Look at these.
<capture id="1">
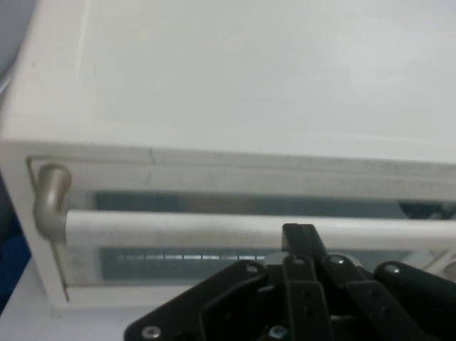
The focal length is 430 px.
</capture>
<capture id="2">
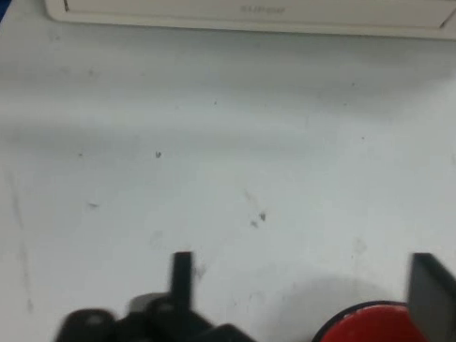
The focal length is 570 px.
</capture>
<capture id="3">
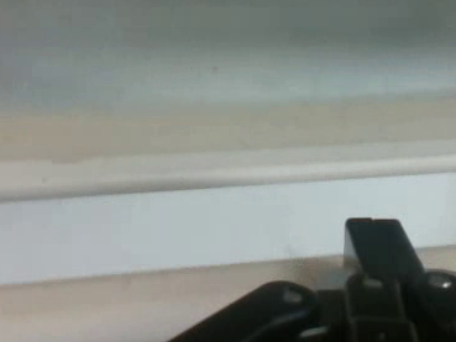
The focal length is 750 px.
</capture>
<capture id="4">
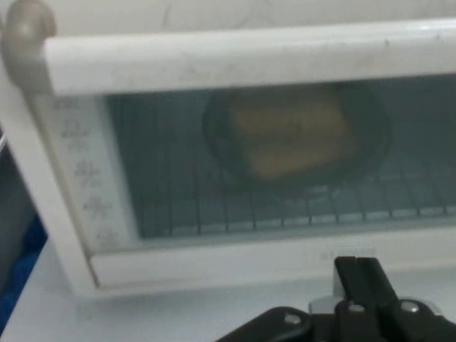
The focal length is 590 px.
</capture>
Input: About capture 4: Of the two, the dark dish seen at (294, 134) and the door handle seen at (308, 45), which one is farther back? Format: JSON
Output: {"answer": "dark dish"}
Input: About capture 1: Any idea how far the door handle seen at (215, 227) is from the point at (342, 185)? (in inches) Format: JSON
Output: {"answer_in": 4.5}
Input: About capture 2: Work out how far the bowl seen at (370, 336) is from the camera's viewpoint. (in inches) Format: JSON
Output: {"answer_in": 19.2}
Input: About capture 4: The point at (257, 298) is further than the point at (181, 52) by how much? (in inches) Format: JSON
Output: {"answer_in": 10.3}
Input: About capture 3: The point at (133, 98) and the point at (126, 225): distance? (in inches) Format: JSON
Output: {"answer_in": 2.8}
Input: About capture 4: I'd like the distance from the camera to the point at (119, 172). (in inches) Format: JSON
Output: {"answer_in": 14.8}
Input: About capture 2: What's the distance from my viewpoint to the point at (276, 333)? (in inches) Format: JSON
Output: {"answer_in": 19.7}
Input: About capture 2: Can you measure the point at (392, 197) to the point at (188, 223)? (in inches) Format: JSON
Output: {"answer_in": 8.2}
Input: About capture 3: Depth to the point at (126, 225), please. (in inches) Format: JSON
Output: {"answer_in": 14.7}
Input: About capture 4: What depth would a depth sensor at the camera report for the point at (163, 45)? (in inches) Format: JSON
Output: {"answer_in": 9.8}
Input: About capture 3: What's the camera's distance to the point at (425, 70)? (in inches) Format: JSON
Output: {"answer_in": 17.1}
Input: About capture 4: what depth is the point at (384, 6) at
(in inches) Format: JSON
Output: {"answer_in": 11.5}
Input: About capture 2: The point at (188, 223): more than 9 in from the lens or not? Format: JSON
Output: {"answer": true}
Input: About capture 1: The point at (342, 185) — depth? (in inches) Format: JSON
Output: {"answer_in": 13.2}
